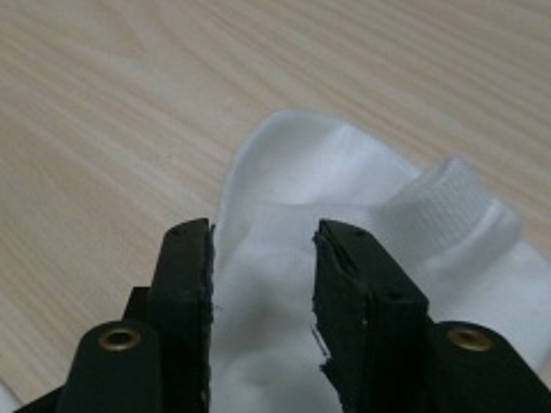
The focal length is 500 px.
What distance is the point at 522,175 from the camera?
172 mm

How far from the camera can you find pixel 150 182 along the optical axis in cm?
15.9

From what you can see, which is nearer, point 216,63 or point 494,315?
point 494,315

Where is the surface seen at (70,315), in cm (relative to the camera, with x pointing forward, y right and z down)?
(13.6, -5.9, 3.1)

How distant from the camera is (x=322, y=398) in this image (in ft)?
0.394

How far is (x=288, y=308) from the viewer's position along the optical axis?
4.98 inches

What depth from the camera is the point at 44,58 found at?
7.18 inches

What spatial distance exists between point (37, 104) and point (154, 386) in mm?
146

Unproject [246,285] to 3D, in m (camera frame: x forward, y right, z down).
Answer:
(0.130, -0.008, 0.021)

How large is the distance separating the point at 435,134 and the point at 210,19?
96 mm

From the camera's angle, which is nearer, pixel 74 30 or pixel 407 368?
pixel 407 368

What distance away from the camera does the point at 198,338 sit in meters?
0.072

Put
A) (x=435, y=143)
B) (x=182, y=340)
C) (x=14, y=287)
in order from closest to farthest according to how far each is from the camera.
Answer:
(x=182, y=340) < (x=14, y=287) < (x=435, y=143)

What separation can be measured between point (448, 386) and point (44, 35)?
7.49 inches

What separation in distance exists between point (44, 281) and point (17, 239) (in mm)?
17

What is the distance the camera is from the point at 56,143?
0.540 ft

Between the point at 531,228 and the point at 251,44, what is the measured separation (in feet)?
0.377

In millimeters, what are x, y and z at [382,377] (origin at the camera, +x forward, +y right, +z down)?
(73, 15, 25)

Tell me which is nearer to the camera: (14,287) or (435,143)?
(14,287)

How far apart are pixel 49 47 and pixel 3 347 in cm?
11.6

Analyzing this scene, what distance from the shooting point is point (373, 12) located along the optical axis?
205 millimetres

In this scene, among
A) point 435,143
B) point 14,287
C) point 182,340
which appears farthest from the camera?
point 435,143

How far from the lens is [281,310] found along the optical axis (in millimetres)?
125
